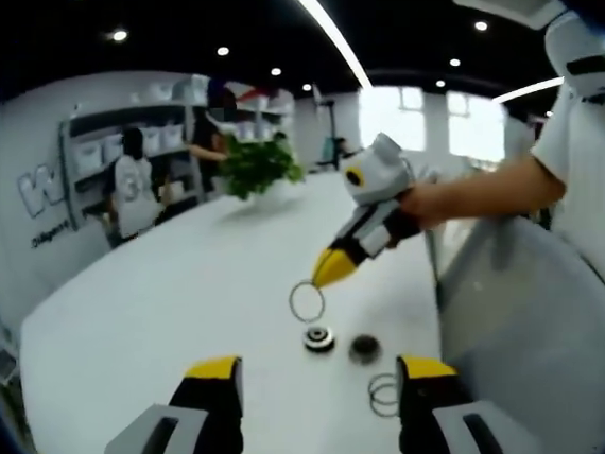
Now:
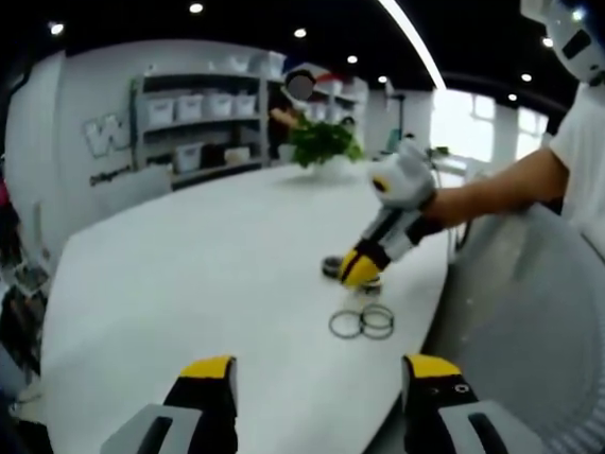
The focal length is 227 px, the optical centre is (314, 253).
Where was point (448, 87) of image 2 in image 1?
[374, 84]
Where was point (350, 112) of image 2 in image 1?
[279, 127]
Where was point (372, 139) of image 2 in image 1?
[304, 151]
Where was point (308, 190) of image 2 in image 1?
[253, 226]
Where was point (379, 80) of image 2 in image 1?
[304, 88]
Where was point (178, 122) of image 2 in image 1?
[107, 165]
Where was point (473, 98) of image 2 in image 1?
[400, 90]
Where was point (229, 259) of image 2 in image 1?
[191, 347]
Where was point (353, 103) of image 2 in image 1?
[281, 116]
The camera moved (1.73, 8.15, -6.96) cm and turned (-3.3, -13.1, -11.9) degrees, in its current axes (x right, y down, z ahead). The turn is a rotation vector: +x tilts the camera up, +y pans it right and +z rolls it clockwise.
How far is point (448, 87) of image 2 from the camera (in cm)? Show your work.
Same point in image 1: (374, 84)
Lens distortion: too large to triangulate
Depth by eye ≈ 340.4 cm
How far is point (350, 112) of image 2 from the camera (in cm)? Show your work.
Same point in image 1: (279, 127)
Lens distortion: too large to triangulate
Depth by eye ≈ 385.6 cm
